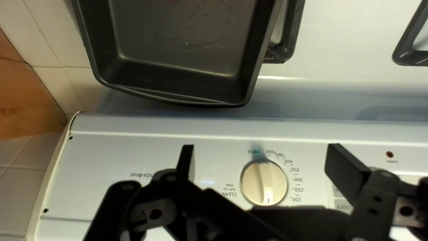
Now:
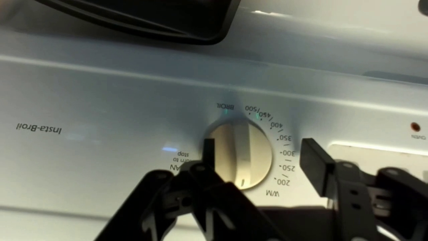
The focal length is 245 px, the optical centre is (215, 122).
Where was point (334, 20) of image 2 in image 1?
[329, 75]
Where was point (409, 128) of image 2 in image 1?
[385, 156]
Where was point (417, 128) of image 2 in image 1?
[391, 155]
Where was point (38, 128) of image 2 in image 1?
[142, 174]
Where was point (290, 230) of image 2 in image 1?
on the gripper
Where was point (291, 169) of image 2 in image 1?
[301, 190]
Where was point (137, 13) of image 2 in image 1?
[190, 93]
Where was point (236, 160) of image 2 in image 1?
[262, 186]
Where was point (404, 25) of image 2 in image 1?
[386, 73]
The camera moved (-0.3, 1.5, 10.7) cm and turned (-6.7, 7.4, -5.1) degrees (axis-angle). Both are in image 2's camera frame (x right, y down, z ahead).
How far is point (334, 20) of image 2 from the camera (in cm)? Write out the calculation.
Same point in image 1: (329, 75)
Lens distortion: small
With the camera's turn undone = (329, 75) rotated by (6.7, -7.4, 5.1) degrees = (300, 57)
Disparity in y = 57 - 20 = 37 px
Pixels from centre = 57 - 122 = -65 px
Depth = (focal length * move down - pixels from centre * move ahead) / disparity = (245 * 1.5 - (-65) * 10.7) / 37 = (367.5 - (-695.5)) / 37 = 1063 / 37 = 28.7 cm
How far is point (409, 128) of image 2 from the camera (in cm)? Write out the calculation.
Same point in image 1: (385, 156)
Lens distortion: small
With the camera's turn undone = (385, 156) rotated by (6.7, -7.4, 5.1) degrees = (338, 138)
Disparity in x = 338 - 409 = -71 px
Pixels from centre = 338 - 215 = 123 px
Depth = (focal length * move right - pixels from centre * move ahead) / disparity = (245 * (-0.3) - 123 * 10.7) / (-71) = (-73.5 - 1316.1) / (-71) = -1389.6 / (-71) = 19.6 cm
